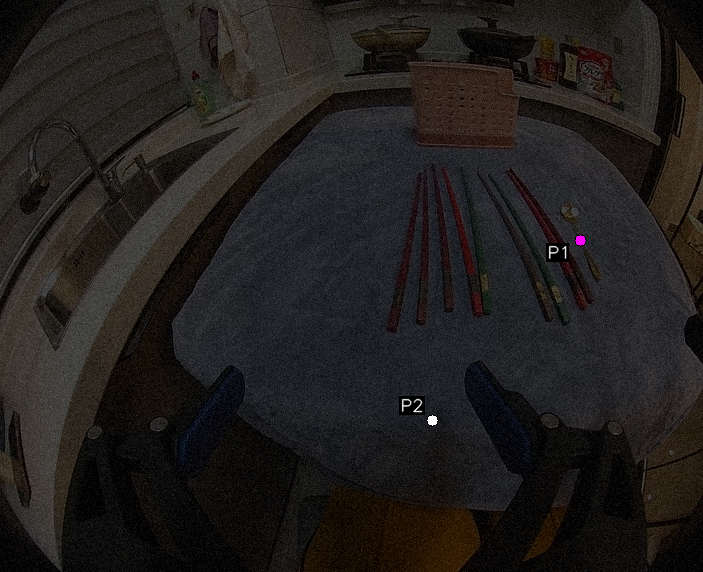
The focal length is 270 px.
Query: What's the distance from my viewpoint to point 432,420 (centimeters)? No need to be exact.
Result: 17 cm
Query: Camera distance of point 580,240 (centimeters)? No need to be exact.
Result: 24 cm
